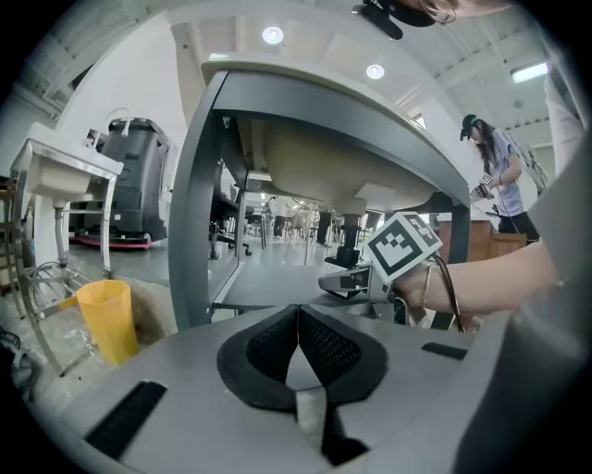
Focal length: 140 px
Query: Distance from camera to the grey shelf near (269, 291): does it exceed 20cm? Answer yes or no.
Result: Yes.
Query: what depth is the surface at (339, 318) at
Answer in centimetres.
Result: 8.0
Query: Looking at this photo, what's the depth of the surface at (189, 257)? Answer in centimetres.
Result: 12.0
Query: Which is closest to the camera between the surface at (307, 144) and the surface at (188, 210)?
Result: surface at (188, 210)
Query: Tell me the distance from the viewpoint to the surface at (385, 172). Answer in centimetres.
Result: 21.7
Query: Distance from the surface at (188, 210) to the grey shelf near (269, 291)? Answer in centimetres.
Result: 21.8
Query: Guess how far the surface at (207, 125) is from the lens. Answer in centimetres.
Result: 10.7
